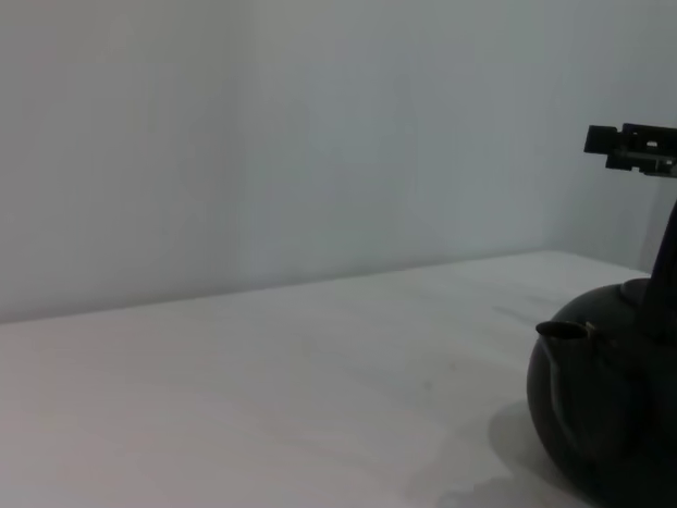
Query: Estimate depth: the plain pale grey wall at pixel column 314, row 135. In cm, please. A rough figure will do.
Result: 68 cm.
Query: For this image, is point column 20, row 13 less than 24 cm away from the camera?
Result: No.
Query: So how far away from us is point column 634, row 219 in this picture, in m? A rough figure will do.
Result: 1.11 m.
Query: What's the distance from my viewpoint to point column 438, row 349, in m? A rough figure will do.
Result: 0.59 m.
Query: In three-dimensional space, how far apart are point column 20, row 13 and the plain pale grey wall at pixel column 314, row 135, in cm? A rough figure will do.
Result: 29 cm.
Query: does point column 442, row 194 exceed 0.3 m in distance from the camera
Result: Yes.
